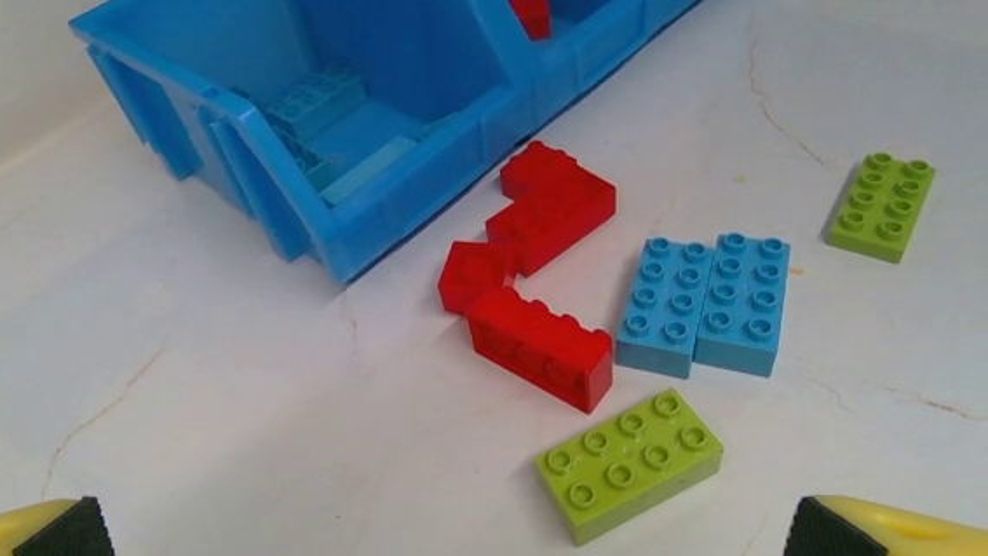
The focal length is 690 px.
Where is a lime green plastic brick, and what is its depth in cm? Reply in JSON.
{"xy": [642, 457], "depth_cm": 25.6}
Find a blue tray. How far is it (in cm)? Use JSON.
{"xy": [335, 65], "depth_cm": 49.9}
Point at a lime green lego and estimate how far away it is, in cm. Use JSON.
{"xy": [877, 216], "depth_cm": 32.5}
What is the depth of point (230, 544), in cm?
28.4
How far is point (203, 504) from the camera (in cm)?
30.0
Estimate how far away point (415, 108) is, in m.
0.458
